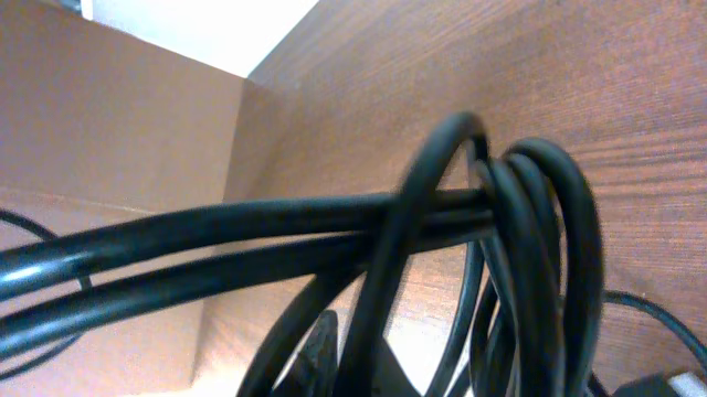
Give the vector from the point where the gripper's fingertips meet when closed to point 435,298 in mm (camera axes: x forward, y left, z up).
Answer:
(209, -73, -50)

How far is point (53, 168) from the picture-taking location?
2.444 feet

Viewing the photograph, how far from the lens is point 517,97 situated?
0.277m

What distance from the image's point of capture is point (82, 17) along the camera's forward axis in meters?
0.792

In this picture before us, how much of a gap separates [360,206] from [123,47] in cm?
98.7

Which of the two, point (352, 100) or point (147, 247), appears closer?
point (147, 247)

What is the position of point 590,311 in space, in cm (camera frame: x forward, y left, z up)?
(8.3, -5.6, -2.7)

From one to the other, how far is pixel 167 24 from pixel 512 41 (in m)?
0.783

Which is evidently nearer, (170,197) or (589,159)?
(589,159)

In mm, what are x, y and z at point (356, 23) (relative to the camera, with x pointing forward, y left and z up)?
(521, -8, 255)

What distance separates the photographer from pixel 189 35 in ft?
2.710

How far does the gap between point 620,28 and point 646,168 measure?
0.095m

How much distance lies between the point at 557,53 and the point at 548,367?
0.256 m

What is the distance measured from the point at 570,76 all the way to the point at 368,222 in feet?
0.795

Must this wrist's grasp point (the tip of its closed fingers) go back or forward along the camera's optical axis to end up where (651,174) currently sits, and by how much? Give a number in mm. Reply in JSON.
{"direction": "forward", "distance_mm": 103}

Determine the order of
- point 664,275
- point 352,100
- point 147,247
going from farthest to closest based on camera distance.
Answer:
point 352,100, point 664,275, point 147,247

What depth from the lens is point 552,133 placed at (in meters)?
0.248

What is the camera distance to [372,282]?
7.1 centimetres

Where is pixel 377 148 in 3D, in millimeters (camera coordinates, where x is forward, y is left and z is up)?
(417, -31, 58)

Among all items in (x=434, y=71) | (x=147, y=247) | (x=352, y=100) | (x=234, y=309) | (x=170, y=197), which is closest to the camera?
(x=147, y=247)

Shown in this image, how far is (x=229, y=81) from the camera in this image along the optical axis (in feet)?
3.136

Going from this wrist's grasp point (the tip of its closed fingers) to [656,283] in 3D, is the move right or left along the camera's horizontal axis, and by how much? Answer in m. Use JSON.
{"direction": "right", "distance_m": 0.161}

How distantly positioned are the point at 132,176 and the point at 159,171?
59 mm

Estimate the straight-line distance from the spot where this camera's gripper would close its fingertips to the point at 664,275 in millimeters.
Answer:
187

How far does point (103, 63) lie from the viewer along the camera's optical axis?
0.806 m

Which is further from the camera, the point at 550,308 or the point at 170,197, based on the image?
the point at 170,197

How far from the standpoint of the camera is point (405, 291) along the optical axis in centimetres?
33.4
